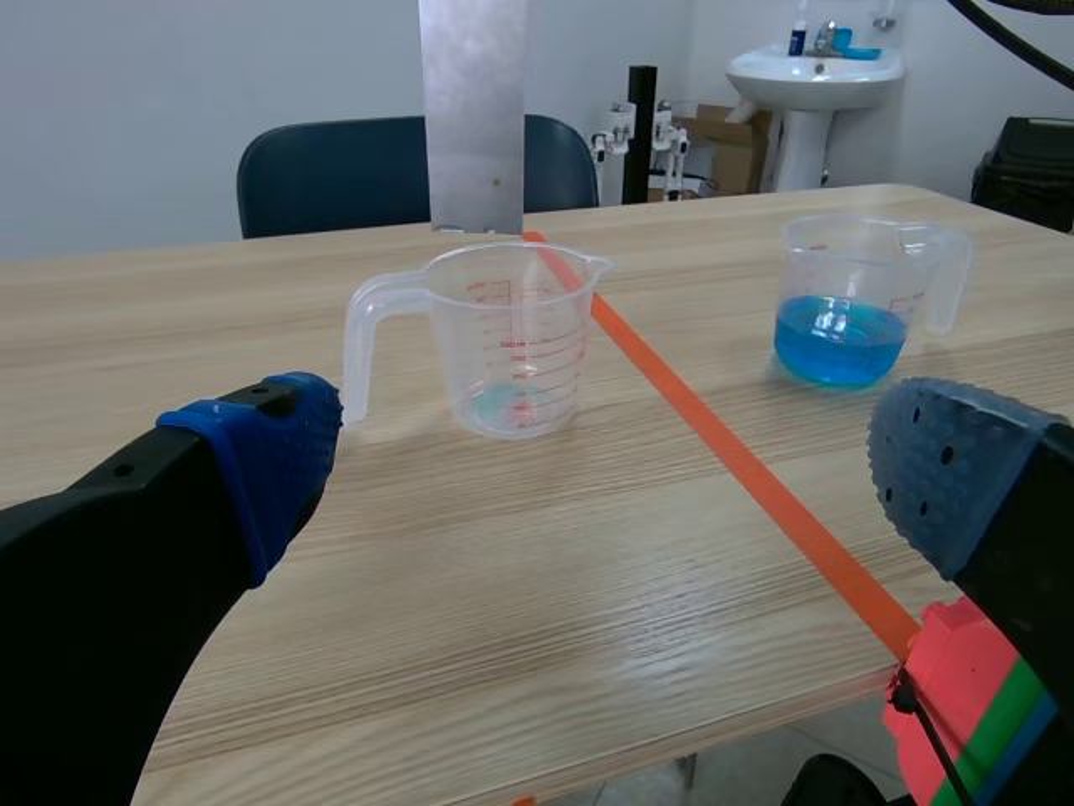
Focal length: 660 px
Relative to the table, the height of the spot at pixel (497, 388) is 1.3 inches.
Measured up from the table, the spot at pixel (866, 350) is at 1.2 inches.
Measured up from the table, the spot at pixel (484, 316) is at 3.0 inches.
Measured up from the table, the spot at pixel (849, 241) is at 2.9 inches.
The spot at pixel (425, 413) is 0.0 inches above the table.
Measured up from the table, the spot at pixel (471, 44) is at 7.5 inches.
